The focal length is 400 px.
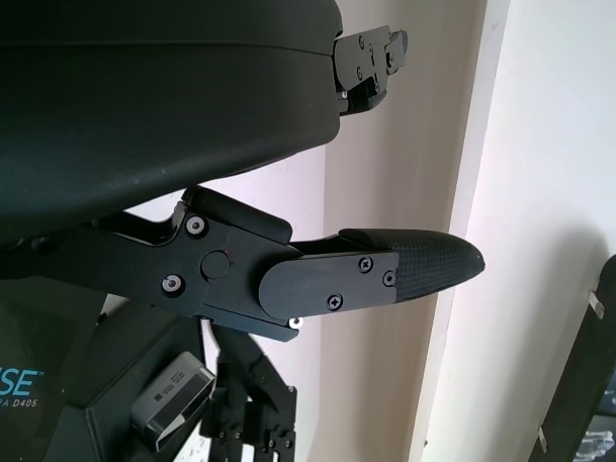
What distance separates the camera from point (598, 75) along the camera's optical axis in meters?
0.57

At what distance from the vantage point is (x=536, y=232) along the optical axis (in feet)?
2.25

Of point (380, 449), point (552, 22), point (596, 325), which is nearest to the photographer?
point (552, 22)

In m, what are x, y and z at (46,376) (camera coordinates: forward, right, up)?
(0.143, -0.095, -0.053)

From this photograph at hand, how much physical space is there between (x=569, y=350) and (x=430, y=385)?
0.932ft

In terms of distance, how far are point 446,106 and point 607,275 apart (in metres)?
0.41

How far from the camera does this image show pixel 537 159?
62.9 centimetres

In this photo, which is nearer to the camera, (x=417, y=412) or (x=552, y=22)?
(x=552, y=22)

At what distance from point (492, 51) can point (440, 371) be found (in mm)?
643

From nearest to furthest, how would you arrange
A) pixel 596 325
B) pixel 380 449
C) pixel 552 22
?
pixel 552 22, pixel 596 325, pixel 380 449

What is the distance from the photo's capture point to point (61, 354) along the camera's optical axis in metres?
0.15

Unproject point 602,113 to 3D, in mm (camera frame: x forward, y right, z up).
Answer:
(588, 439, 175)

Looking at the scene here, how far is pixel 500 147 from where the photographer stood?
2.060ft

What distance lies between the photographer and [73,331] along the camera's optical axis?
0.15 m

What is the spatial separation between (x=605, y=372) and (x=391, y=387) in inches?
16.19

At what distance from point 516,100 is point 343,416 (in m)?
0.81

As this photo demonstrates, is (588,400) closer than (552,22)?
No

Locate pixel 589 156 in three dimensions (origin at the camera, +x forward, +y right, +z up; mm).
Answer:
(617, 440, 117)

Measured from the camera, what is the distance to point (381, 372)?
2.972 feet

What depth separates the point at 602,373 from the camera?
738 millimetres

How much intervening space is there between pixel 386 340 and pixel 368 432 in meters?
0.31

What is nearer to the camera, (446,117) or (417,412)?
(446,117)

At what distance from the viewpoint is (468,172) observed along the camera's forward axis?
610 mm
